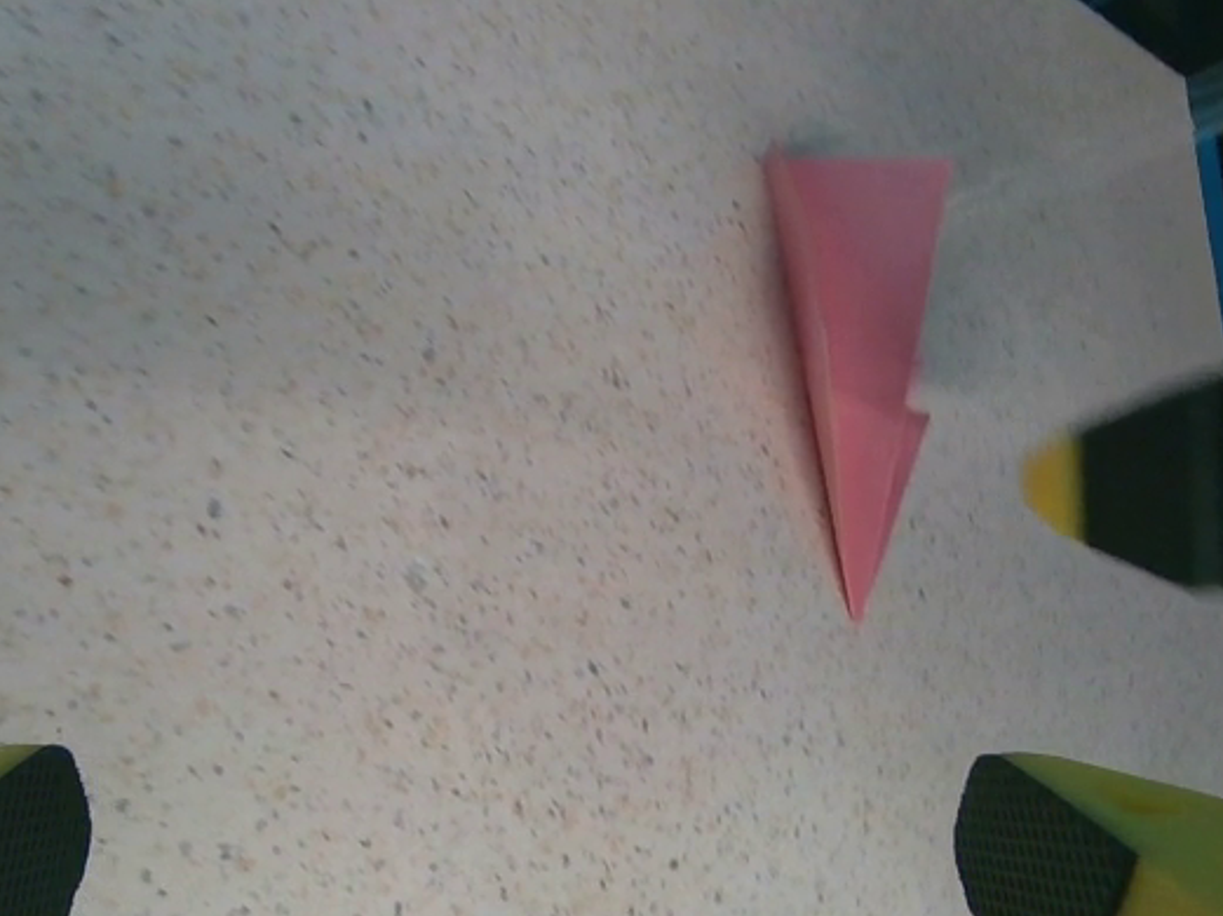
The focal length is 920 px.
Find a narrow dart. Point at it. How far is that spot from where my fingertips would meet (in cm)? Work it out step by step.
Where the fingertips would meet: at (519, 795), depth ~ 9.3 cm
Narrow dart: at (865, 344), depth ~ 37.8 cm
Forward = object depth - fingertip depth = 37.8 - 9.3 = 28.5 cm
Right of the fingertips ~ 14.7 cm
Down from the fingertips ~ -8.2 cm
Total distance = sqrt(forward**2 + right**2 + down**2) = sqrt(28.5**2 + 14.7**2 + (-8.2)**2) = 33.1 cm
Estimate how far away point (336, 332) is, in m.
0.279
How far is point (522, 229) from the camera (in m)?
0.324
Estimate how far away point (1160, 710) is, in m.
0.515
